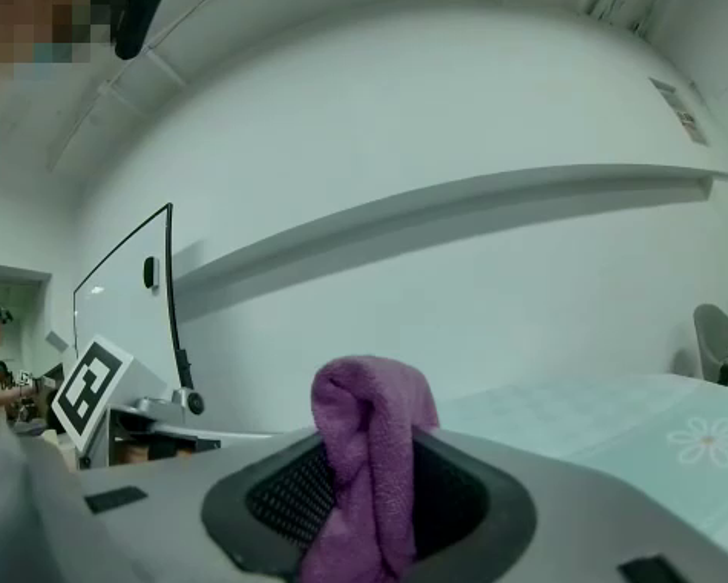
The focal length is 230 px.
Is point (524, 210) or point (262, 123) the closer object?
point (524, 210)

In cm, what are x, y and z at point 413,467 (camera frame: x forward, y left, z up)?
(8.1, -2.0, -7.4)

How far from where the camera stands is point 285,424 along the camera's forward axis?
32.50 inches

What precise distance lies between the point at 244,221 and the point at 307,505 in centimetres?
91.4

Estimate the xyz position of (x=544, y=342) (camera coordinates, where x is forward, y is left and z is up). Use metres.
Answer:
(0.695, -0.658, -0.180)

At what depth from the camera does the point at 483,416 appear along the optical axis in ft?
1.784

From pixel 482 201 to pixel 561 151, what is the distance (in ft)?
1.209

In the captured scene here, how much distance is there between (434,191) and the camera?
2.375 feet

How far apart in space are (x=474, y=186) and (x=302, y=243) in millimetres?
668

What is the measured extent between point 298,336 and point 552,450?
0.838m

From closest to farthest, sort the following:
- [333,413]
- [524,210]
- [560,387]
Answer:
1. [333,413]
2. [560,387]
3. [524,210]

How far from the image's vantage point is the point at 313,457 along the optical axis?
7.9cm

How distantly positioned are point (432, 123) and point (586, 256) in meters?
0.787

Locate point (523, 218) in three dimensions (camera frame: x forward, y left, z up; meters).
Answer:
(0.767, -0.609, 0.290)

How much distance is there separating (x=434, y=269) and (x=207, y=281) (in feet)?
3.266

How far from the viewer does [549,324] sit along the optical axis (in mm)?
700

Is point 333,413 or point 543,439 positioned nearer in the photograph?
point 333,413

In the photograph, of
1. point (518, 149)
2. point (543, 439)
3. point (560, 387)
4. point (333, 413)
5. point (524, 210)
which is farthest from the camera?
point (524, 210)

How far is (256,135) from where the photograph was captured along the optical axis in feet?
2.841

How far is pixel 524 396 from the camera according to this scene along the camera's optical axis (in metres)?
0.565

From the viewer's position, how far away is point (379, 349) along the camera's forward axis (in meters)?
0.803

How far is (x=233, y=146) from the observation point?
0.884 m

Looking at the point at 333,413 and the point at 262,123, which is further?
the point at 262,123
